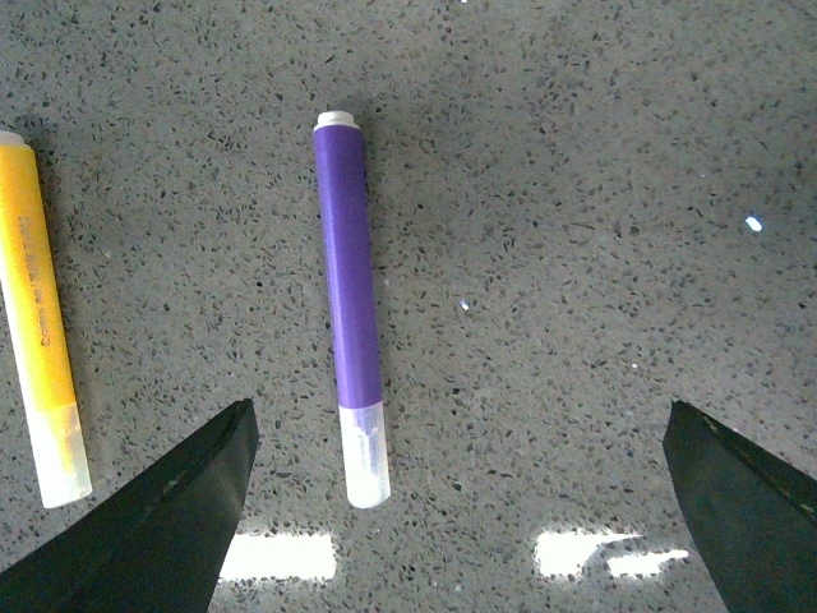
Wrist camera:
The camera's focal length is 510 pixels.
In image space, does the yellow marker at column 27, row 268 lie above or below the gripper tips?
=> above
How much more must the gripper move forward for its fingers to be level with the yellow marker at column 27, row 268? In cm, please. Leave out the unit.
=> 8.1
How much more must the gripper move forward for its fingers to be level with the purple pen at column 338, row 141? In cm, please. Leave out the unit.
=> 9.2
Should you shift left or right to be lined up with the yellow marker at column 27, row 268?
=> left
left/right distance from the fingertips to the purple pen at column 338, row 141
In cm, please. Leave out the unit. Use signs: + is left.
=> 3.1
